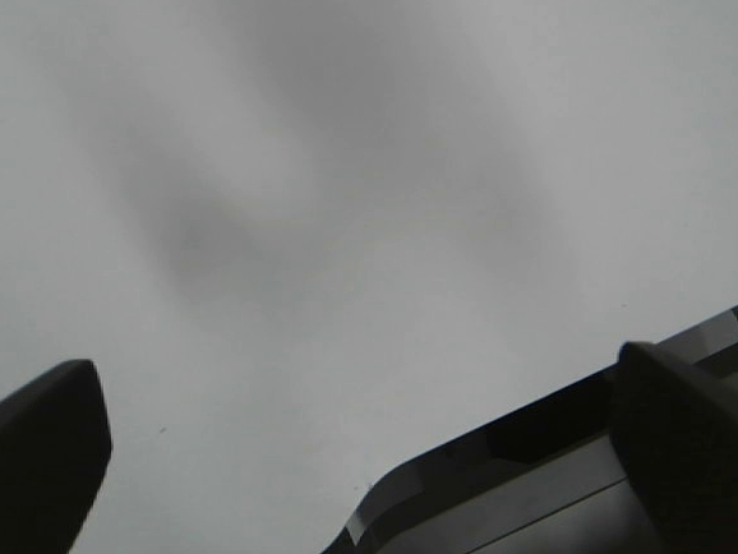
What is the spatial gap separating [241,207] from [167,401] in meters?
0.09

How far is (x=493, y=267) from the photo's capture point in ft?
0.90

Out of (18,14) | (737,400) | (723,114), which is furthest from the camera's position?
(723,114)

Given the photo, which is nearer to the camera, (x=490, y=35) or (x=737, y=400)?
(x=737, y=400)

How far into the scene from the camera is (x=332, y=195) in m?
0.26

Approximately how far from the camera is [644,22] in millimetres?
262

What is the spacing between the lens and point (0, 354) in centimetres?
25.4

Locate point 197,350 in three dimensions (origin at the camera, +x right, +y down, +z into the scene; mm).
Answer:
(-72, 30, 264)

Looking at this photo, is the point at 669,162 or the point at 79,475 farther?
the point at 669,162

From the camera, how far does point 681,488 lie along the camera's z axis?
0.337 ft

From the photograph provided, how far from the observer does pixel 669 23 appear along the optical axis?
0.866 feet

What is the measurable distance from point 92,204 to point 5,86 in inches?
2.11

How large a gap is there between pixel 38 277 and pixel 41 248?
0.47 inches

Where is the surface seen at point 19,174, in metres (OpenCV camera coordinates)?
(-0.135, -0.040, 0.244)

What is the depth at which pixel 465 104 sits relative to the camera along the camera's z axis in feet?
0.85

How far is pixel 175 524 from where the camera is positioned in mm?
275

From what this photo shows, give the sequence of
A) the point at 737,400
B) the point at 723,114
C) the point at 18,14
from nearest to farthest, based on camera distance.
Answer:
1. the point at 737,400
2. the point at 18,14
3. the point at 723,114

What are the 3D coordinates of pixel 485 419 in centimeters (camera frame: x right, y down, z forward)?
(5.2, 6.3, 28.5)

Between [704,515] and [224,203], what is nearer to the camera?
[704,515]

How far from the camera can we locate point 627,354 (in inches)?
4.60

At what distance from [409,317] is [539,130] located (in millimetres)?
96

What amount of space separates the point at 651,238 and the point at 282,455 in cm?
18.7
